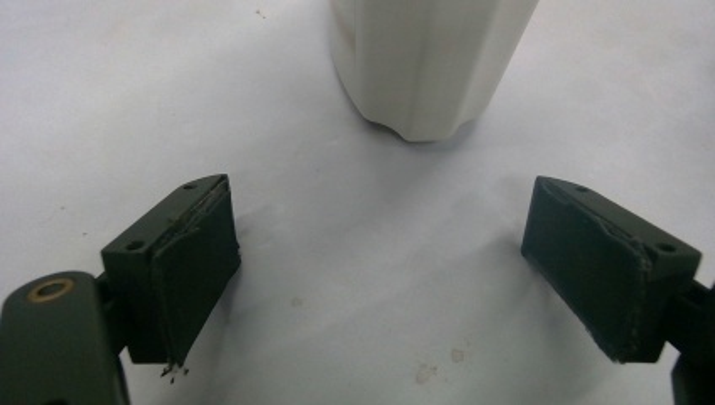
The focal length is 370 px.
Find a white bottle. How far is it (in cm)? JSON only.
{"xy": [424, 51], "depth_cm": 8.8}
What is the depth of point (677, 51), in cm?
14.1
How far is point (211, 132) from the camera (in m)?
0.12
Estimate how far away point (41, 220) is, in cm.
10.5
